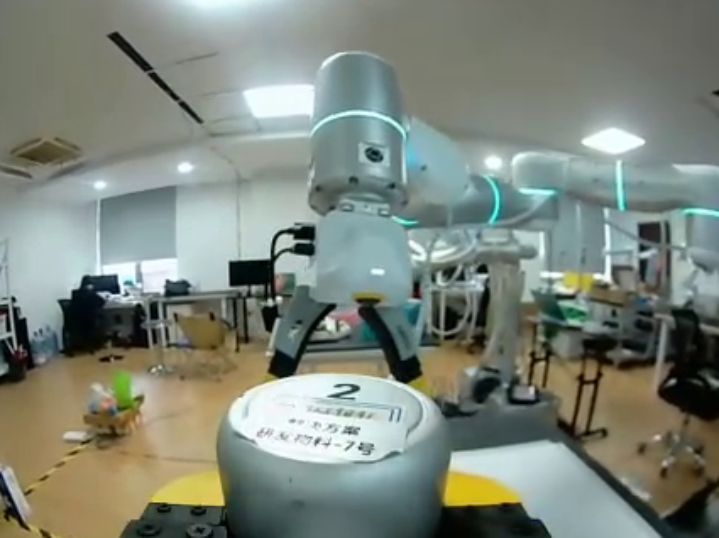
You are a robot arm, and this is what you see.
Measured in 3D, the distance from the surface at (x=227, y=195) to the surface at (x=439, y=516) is 5.49 m.
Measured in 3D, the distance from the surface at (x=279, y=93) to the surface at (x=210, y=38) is 0.99 m.
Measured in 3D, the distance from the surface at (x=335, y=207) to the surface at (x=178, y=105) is 3.22 m.
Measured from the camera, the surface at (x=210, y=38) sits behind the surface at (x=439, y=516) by 1.80 m.
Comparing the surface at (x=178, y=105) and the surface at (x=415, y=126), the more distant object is the surface at (x=178, y=105).
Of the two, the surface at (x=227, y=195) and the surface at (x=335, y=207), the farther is the surface at (x=227, y=195).
